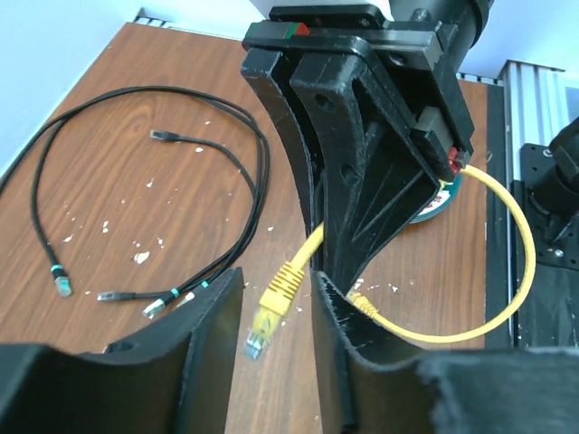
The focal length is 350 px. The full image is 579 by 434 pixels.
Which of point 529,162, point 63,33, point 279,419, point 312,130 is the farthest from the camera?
point 63,33

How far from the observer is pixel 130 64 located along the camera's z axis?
64.1 centimetres

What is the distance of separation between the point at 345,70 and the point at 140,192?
46.8 centimetres

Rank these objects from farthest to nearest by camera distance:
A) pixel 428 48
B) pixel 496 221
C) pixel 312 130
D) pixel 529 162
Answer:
pixel 529 162 > pixel 496 221 > pixel 312 130 > pixel 428 48

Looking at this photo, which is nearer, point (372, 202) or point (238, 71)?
point (372, 202)

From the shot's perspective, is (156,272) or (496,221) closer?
(156,272)

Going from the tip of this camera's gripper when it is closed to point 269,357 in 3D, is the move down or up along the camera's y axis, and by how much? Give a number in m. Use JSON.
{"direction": "down", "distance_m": 0.134}

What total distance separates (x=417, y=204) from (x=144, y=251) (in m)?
0.391

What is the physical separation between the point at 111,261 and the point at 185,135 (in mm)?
226

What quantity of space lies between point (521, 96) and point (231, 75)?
1.663 ft

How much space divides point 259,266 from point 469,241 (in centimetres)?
28.5

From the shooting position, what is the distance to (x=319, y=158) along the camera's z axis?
15.6 centimetres

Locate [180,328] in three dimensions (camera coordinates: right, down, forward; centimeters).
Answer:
(-2.8, 2.6, 8.5)

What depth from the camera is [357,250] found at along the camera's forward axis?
0.580ft

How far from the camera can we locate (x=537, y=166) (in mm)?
521

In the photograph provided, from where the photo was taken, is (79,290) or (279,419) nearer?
(279,419)

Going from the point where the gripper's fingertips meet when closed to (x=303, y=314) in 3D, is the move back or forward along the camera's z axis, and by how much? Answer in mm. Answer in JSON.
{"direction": "forward", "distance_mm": 279}

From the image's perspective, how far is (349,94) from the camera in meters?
0.110

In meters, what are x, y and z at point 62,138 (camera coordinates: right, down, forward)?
(-0.370, -0.129, 0.555)

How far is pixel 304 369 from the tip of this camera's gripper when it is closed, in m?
0.289

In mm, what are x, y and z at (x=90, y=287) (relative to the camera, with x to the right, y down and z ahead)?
(-258, 85, 442)

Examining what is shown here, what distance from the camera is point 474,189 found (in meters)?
0.514

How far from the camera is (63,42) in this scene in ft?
1.892

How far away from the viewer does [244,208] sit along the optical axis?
19.57 inches

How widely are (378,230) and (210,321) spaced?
112 mm

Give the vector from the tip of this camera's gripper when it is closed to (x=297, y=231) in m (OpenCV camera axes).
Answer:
(0.011, -0.008, 0.331)

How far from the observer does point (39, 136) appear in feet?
1.815
